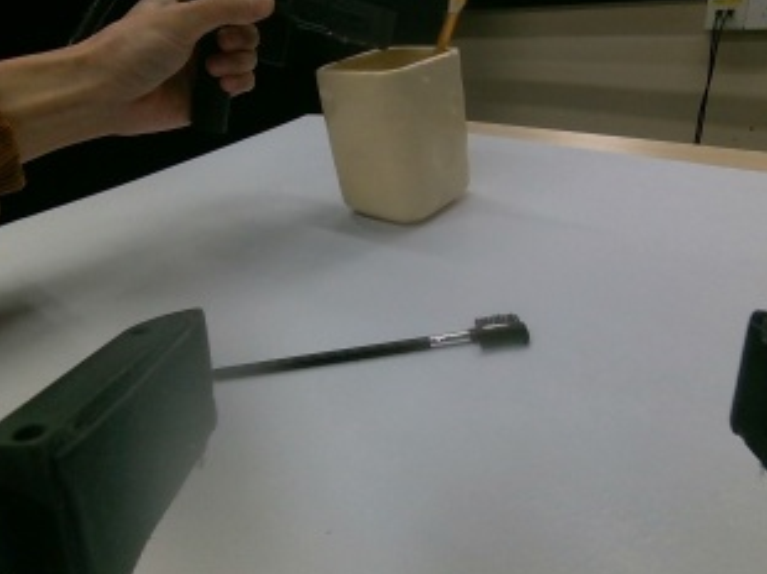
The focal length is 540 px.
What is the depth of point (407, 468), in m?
0.214
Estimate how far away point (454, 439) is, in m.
0.223
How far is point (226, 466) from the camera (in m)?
0.226
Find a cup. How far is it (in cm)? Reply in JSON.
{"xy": [392, 87], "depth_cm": 34.0}
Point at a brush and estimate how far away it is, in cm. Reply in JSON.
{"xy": [498, 330], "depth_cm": 27.4}
